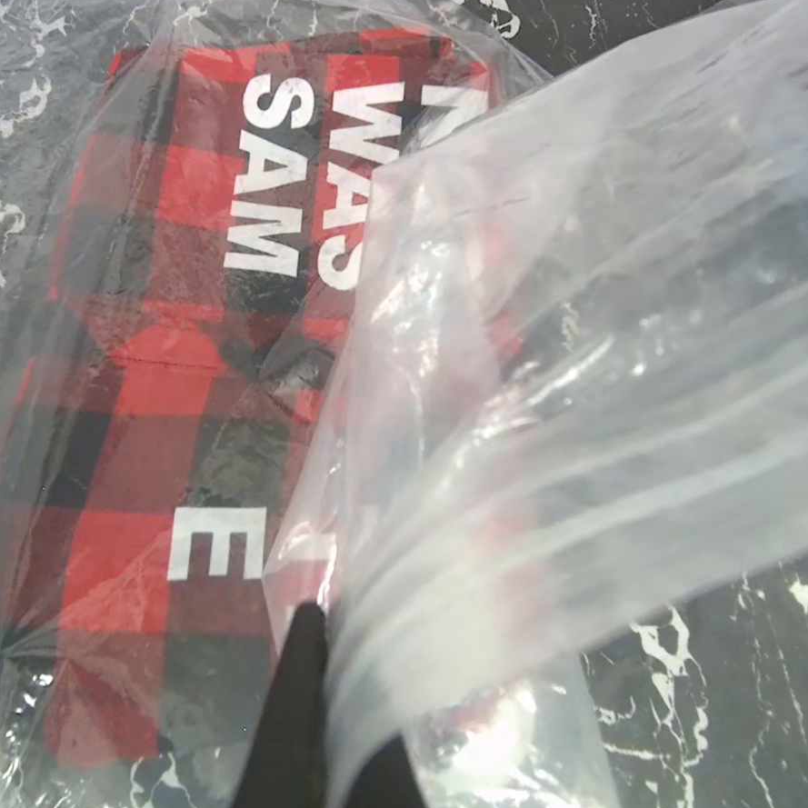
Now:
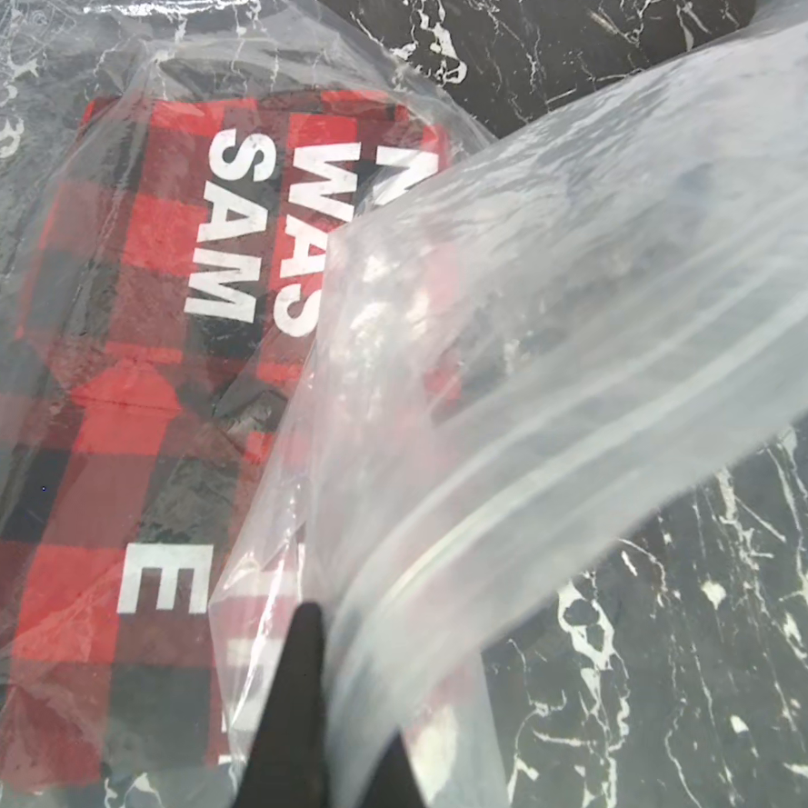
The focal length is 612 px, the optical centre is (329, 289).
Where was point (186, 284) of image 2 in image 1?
[225, 238]
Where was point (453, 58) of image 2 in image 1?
[505, 12]
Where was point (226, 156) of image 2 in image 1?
[261, 103]
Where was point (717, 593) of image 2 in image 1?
[807, 594]
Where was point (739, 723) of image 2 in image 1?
out of view
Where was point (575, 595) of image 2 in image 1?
[645, 592]
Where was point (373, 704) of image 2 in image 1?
on the gripper
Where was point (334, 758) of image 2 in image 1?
on the gripper
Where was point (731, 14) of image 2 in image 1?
out of view
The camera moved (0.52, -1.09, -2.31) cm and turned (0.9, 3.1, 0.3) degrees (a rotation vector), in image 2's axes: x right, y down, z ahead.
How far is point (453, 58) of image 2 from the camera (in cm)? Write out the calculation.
Same point in image 1: (505, 12)
Lens distortion: small, but non-square pixels can throw off triangulation
Depth ≈ 41.6 cm
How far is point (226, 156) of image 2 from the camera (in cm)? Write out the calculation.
Same point in image 1: (261, 103)
Lens distortion: small, but non-square pixels can throw off triangulation
Depth ≈ 35.2 cm
